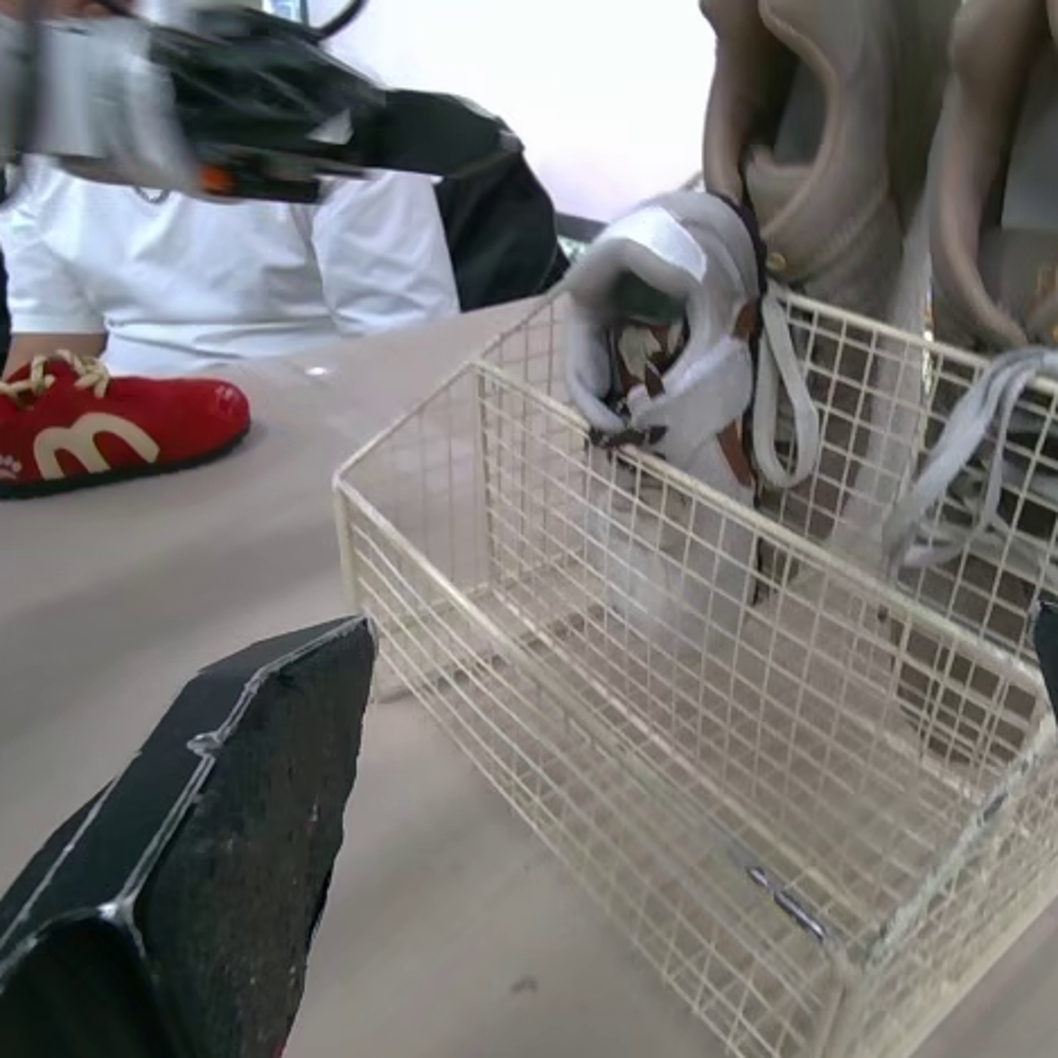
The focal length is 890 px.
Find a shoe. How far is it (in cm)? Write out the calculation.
Pixel: (71, 427)
Edges: (89, 358), (112, 480)
Apparent size = √((112 − 89)² + (480 − 358)²) = 124 px
Real size ≈ 7.0 cm
Depth = focal length × real size / apparent size = 890 × 7.0 / 124 = 50.2 cm
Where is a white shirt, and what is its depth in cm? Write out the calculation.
Pixel: (195, 283)
Edges: (6, 264), (452, 280)
Apparent size = √((452 − 6)² + (280 − 264)²) = 446 px
Real size ≈ 44.6 cm
Depth = focal length × real size / apparent size = 890 × 44.6 / 446 = 89.0 cm
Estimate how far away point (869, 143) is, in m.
0.278
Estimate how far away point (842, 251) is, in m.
0.294
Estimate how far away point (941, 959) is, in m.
0.230
